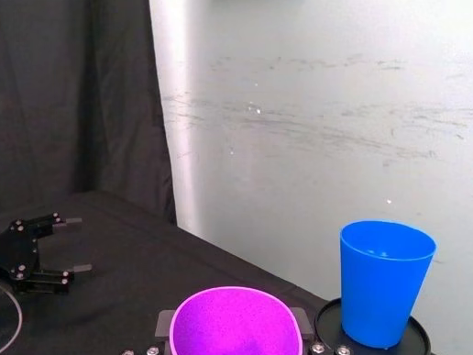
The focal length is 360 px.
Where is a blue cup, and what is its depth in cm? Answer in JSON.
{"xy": [374, 308], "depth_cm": 25.3}
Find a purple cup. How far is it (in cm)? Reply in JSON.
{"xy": [236, 340], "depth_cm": 16.7}
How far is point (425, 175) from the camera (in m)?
0.613
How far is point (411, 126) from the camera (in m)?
0.609
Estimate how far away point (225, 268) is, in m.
0.554
